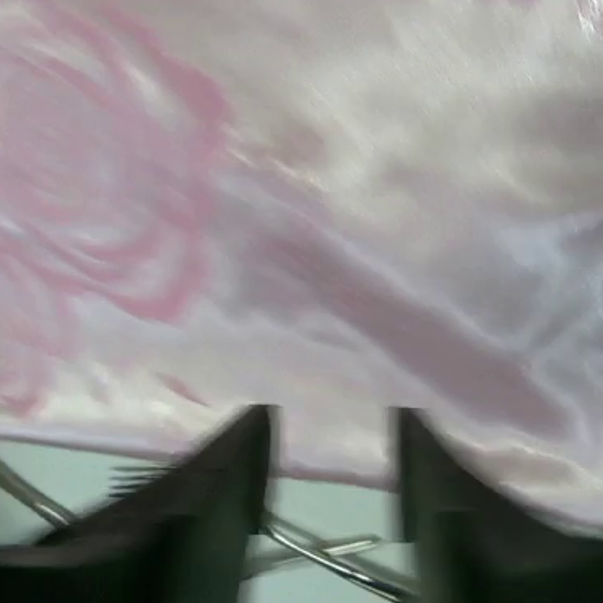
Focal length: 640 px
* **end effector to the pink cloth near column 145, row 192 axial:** 9.9cm
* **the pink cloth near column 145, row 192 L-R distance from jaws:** Left by 6.8cm
